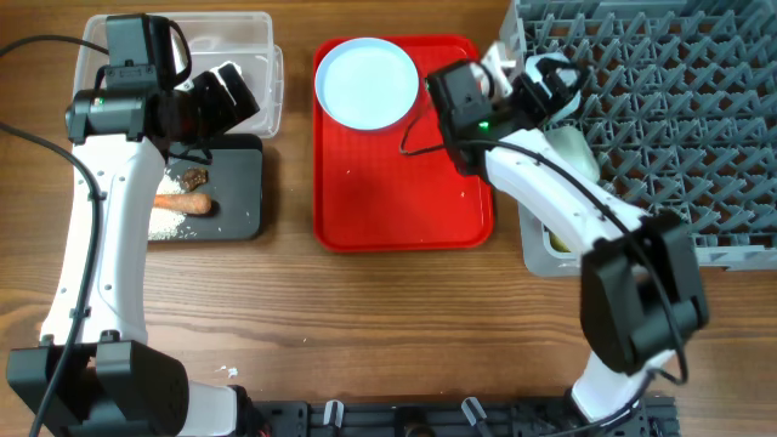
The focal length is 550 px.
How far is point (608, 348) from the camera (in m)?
0.491
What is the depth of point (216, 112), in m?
0.659
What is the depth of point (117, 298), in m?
0.417
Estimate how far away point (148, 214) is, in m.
0.488
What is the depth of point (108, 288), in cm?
41.8
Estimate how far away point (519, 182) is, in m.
0.572
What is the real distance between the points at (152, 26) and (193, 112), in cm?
9.8
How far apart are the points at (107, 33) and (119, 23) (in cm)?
1.5
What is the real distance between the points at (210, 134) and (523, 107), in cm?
39.3
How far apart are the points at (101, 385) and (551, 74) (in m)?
0.587
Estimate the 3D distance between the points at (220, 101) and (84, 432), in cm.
38.0
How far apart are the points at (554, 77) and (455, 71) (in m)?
0.132
